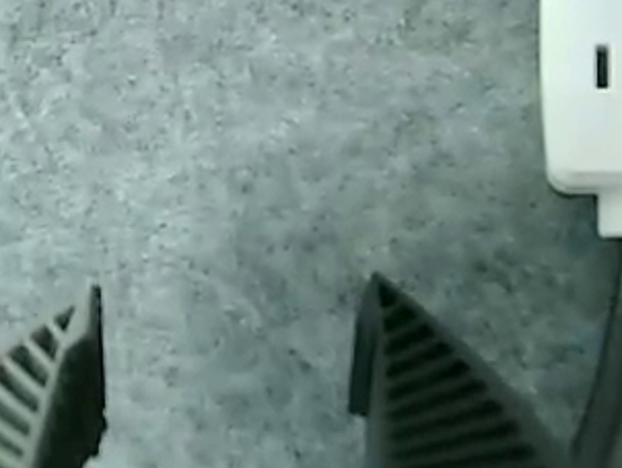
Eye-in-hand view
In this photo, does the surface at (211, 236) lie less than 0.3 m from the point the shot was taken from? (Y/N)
Y.

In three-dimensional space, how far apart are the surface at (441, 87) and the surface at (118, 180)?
Approximately 0.063 m.

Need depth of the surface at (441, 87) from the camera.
Approximately 0.172 m.

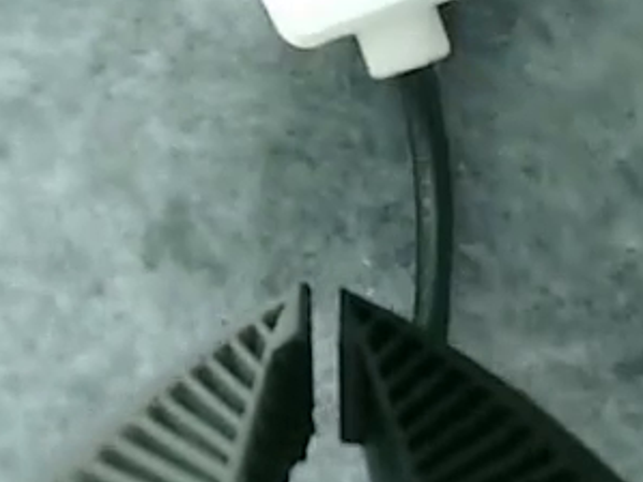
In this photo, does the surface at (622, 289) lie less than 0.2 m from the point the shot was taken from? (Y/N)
Y.

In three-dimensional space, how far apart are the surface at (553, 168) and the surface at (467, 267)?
Approximately 0.019 m.

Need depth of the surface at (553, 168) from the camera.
Approximately 0.133 m.

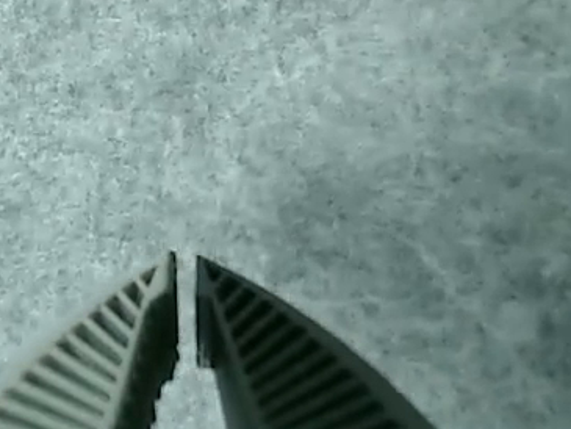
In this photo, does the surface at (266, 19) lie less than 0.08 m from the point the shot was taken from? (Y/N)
N.

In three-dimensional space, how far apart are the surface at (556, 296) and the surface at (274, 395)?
Approximately 0.090 m.

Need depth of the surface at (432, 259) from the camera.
Approximately 0.166 m.

